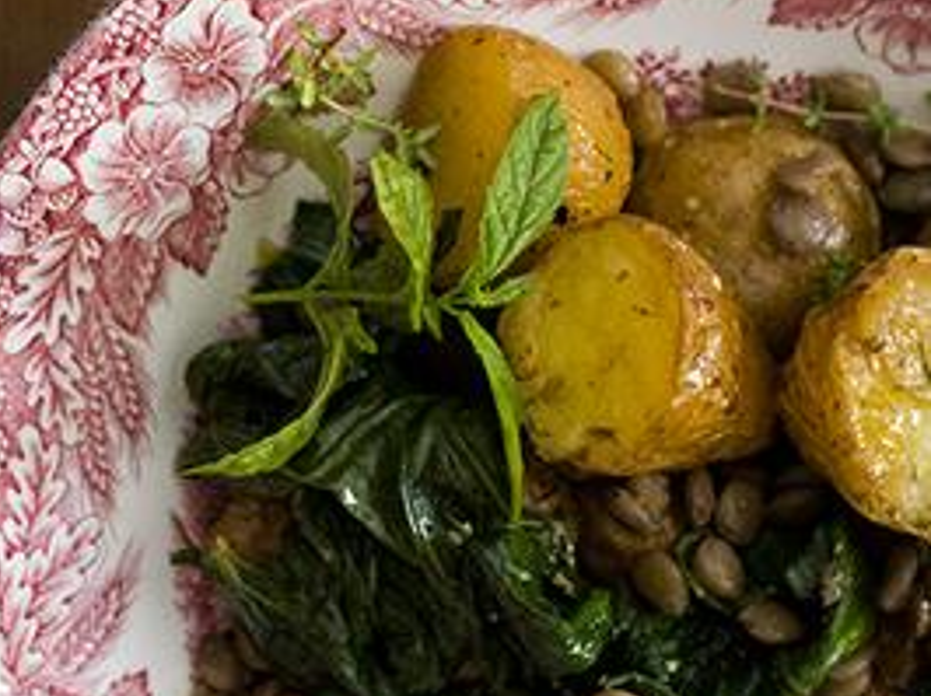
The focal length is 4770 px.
**Camera distance of the point at 131,393?
(A) 43.9 inches (B) 27.6 inches (C) 17.3 inches (D) 10.9 inches**
(B) 27.6 inches

**In this picture, how far from the camera is the fresh herb garnish @ 411,253?
(A) 26.0 inches (B) 13.8 inches**
(A) 26.0 inches

**How distant is the roasted potato @ 635,354 from the fresh herb garnish @ 411,253?
(A) 1.3 inches (B) 2.6 inches (C) 9.6 inches (D) 5.0 inches**
(A) 1.3 inches

